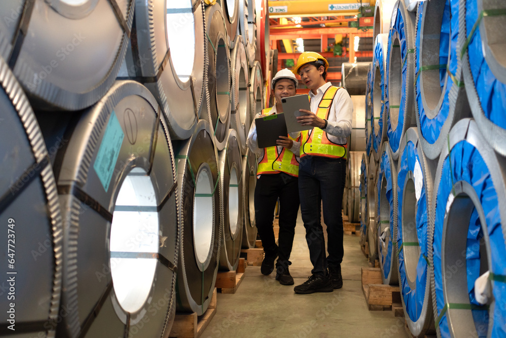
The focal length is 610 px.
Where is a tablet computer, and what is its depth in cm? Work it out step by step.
Pixel: (294, 112)
Opposite edges: (295, 95), (295, 131)
Apparent size = 131 - 95 = 36 px
Real size: about 25.4 cm
Distance = focal length * real size / apparent size = 610 * 25.4 / 36 = 430.4 cm
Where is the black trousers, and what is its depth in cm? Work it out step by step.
Pixel: (286, 213)
Opposite edges: (276, 174), (279, 264)
Apparent size = sqrt((279 - 276)^2 + (264 - 174)^2) = 90 px
Real size: about 72.5 cm
Distance = focal length * real size / apparent size = 610 * 72.5 / 90 = 491.4 cm
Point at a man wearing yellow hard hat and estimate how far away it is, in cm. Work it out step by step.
Pixel: (323, 171)
Opposite edges: (321, 55), (323, 291)
Apparent size = sqrt((323 - 321)^2 + (291 - 55)^2) = 236 px
Real size: about 172.4 cm
Distance = focal length * real size / apparent size = 610 * 172.4 / 236 = 445.6 cm
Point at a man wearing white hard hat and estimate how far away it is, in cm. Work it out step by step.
Pixel: (277, 185)
Opposite edges: (277, 279), (279, 71)
Apparent size = sqrt((279 - 277)^2 + (279 - 71)^2) = 208 px
Real size: about 166.8 cm
Distance = focal length * real size / apparent size = 610 * 166.8 / 208 = 489.2 cm
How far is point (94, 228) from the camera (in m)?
2.541
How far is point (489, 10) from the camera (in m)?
2.599
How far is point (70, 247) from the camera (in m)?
2.412
